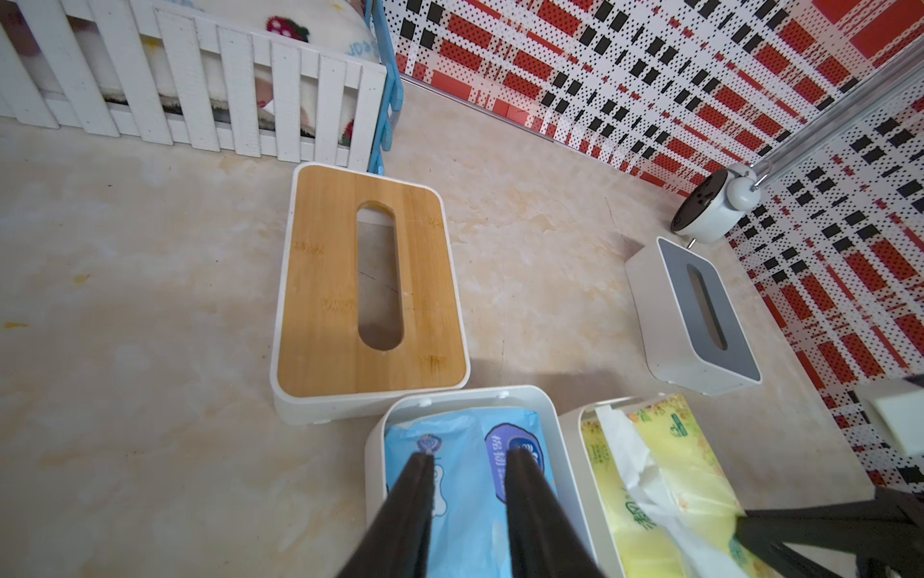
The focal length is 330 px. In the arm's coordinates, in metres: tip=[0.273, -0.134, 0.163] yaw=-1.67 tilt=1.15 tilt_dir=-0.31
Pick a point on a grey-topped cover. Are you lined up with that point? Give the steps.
Grey-topped cover: at (700, 300)
Spot straight below the gripper: (364, 509)
Offset right in the image ≈ 0.376 m
Offset up in the image ≈ 0.219 m
Image right, in the arm's axes = (cos(yaw), sin(yaw)) = (cos(-1.67), sin(-1.67)) = (-0.099, -0.995)
Image up, in the arm's axes = (-sin(yaw), cos(yaw)) = (0.995, -0.099)
Move = offset right · image right + offset up · image up = 0.376 · (-0.099, -0.995) + 0.219 · (0.995, -0.099) = (0.181, -0.396) m
New position = tip + move = (0.273, -0.134) + (0.181, -0.396) = (0.454, -0.530) m
Length of the move = √(0.181² + (-0.396)²) = 0.435 m
Lined up (within 0.02 m)? 0.435 ≥ 0.02, so no
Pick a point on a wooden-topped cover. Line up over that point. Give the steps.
Wooden-topped cover: at (324, 280)
Spot straight below the gripper: (364, 509)
Offset right in the image ≈ -0.059 m
Offset up in the image ≈ 0.114 m
Image right, in the arm's axes = (cos(yaw), sin(yaw)) = (cos(-1.67), sin(-1.67)) = (-0.099, -0.995)
Image up, in the arm's axes = (-sin(yaw), cos(yaw)) = (0.995, -0.099)
Move = offset right · image right + offset up · image up = -0.059 · (-0.099, -0.995) + 0.114 · (0.995, -0.099) = (0.119, 0.047) m
New position = tip + move = (0.273, -0.134) + (0.119, 0.047) = (0.392, -0.087) m
Length of the move = √(0.119² + 0.047²) = 0.128 m
Lined up before moving (within 0.02 m)? 0.128 ≥ 0.02, so no
